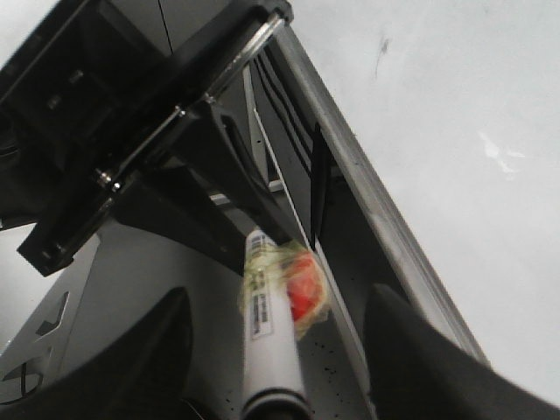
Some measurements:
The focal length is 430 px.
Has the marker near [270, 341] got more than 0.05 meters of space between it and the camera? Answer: Yes
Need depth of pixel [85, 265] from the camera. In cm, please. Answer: 41.9
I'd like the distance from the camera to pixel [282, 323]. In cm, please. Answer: 11.7
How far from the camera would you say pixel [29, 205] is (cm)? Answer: 37.7
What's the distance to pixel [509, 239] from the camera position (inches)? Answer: 8.7
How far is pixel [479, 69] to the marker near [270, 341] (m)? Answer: 0.220
